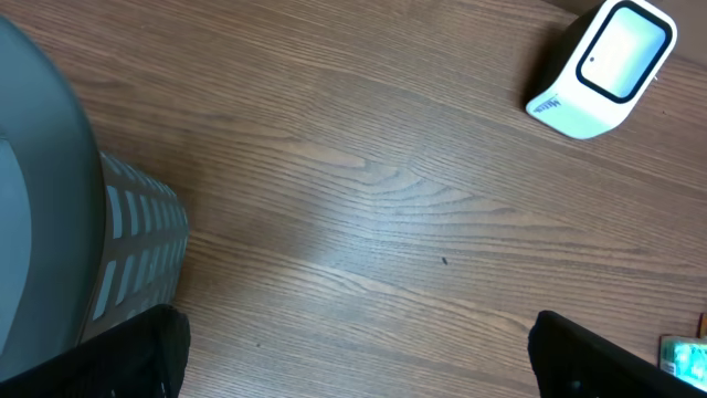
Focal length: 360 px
jaw tip to the white barcode scanner at (616,43) distance = 41.8 centimetres
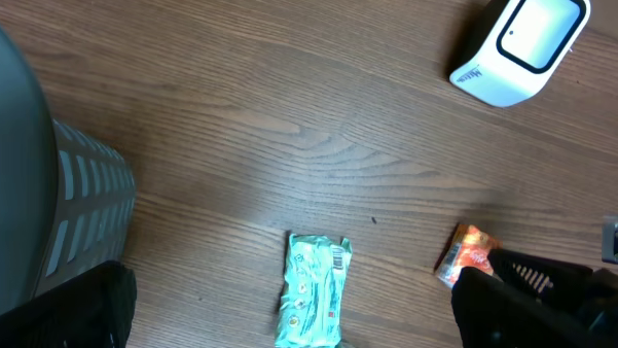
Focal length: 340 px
jaw tip to the white barcode scanner at (534,18) distance = 41.7 centimetres
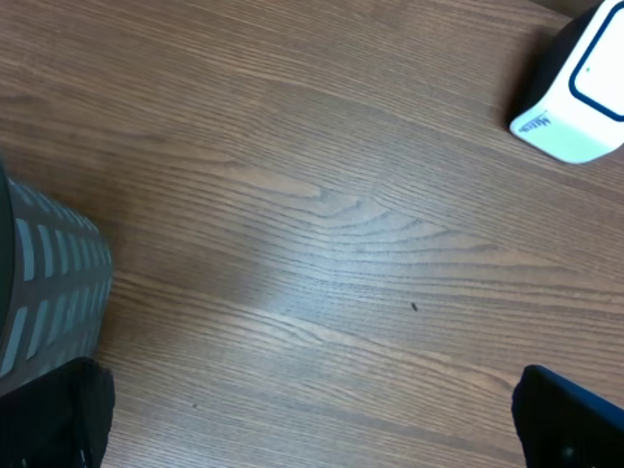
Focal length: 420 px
jaw tip to the white barcode scanner at (616,51) distance = 41.7 centimetres
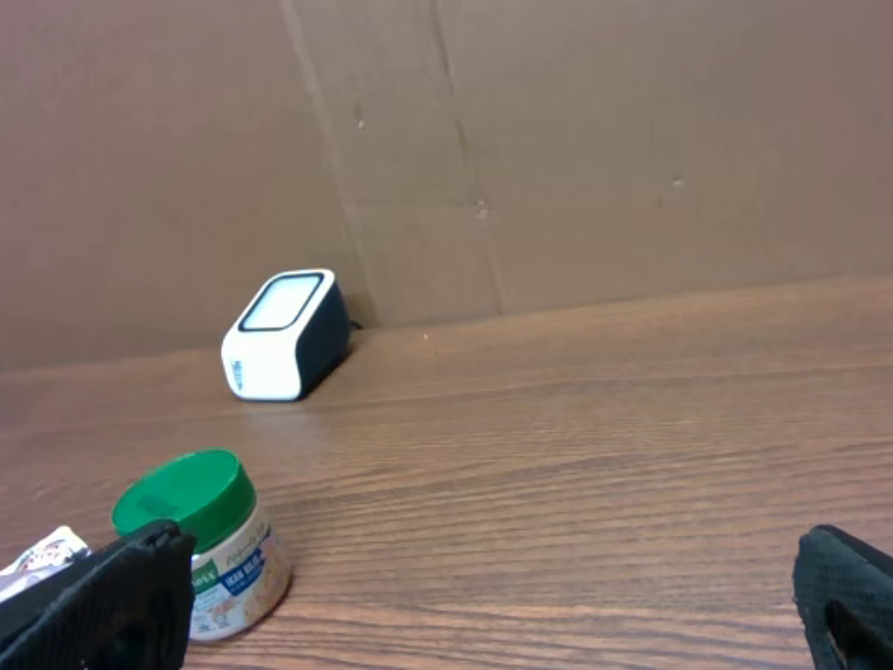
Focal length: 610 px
jaw tip to the jar at (198,492) distance = 27.6 centimetres
